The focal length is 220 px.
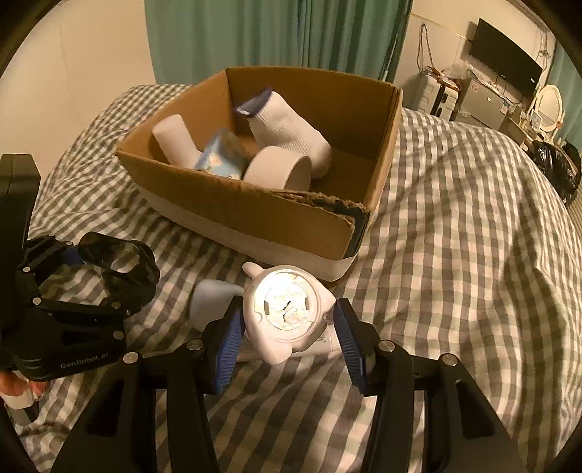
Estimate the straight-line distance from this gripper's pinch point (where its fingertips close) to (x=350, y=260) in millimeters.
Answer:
48

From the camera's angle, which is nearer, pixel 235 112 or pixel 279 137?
pixel 279 137

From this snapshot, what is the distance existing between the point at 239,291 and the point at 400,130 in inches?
12.29

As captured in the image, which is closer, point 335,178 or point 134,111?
point 335,178

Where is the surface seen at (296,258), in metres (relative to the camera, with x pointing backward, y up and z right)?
(-0.154, -0.010, 0.004)

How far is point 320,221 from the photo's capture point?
10.7 cm

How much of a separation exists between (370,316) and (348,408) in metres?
0.071

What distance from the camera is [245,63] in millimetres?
1072

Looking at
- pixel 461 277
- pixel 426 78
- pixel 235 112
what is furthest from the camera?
pixel 426 78

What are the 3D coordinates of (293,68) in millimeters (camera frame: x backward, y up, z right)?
(-194, 197, 3)

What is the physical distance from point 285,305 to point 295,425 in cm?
7.2

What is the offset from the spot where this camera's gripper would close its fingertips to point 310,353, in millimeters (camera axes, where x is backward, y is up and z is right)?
(-8, -37, 12)

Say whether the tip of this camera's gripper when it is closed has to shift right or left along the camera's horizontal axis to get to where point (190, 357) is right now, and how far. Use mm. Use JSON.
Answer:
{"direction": "left", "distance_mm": 35}

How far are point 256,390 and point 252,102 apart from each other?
243 millimetres

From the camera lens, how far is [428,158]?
0.759 ft

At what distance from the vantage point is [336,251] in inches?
4.95

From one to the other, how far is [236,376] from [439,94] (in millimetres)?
1838

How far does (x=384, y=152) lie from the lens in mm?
122

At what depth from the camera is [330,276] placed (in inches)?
6.42

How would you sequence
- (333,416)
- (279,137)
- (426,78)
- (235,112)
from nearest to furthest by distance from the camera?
(333,416) < (279,137) < (235,112) < (426,78)

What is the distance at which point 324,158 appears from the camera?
0.214 metres

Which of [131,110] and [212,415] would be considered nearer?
[212,415]

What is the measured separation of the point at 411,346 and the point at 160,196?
0.735ft

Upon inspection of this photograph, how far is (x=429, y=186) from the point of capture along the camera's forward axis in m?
0.203

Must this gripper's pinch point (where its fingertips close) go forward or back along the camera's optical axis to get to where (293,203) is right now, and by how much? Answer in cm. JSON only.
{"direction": "back", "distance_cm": 2.7}

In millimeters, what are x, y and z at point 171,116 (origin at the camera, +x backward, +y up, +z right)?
(-172, 127, -119)

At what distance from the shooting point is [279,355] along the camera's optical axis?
0.303 ft
